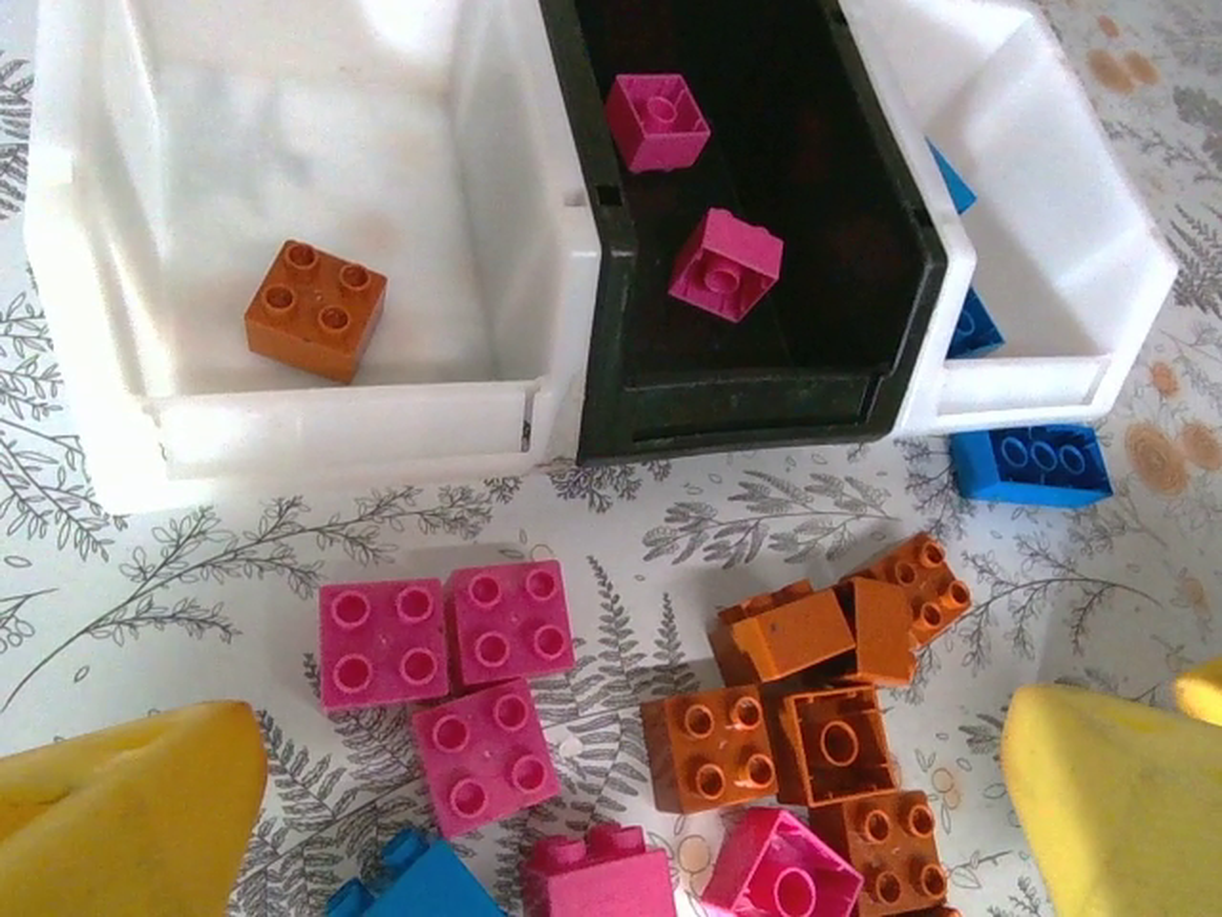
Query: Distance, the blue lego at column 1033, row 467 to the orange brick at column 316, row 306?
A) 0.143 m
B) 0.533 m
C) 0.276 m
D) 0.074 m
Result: C)
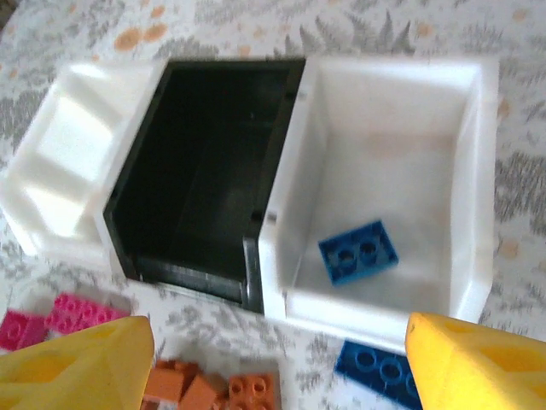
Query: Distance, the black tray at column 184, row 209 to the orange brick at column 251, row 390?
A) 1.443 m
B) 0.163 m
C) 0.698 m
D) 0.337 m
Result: B)
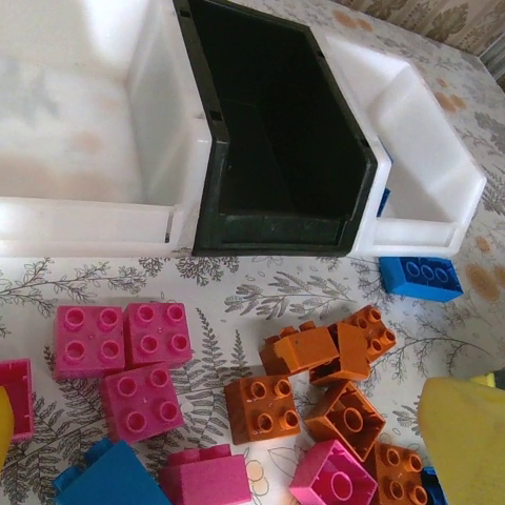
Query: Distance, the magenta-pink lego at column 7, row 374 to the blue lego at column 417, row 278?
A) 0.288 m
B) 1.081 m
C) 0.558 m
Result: A)
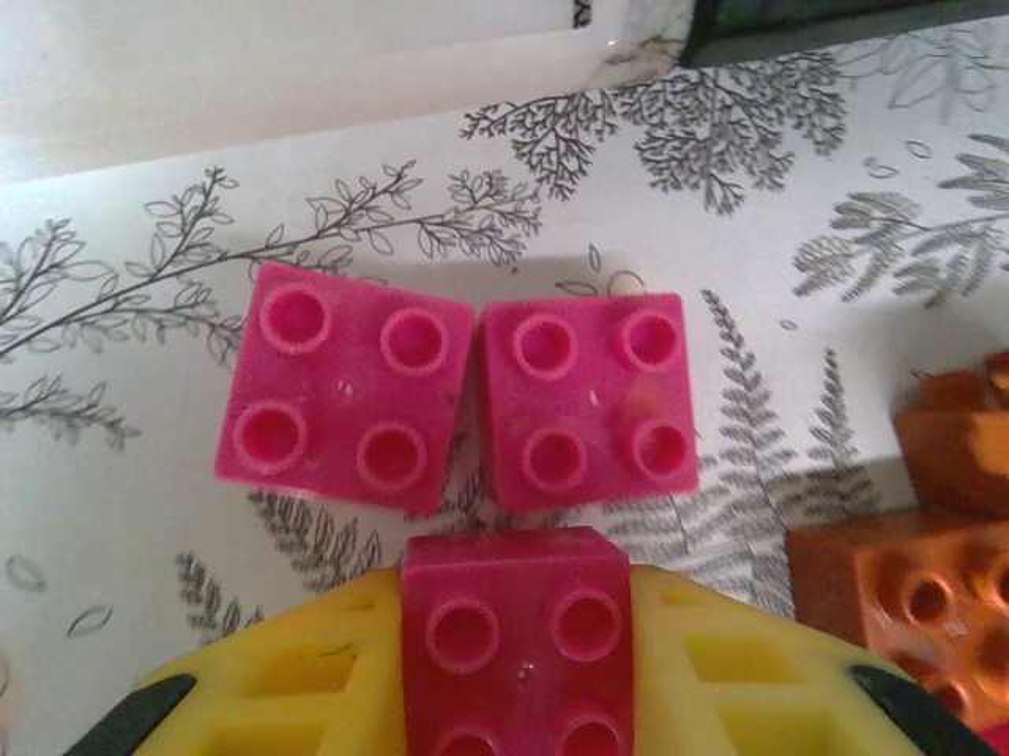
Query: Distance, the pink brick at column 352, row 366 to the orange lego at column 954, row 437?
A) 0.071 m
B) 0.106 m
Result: B)
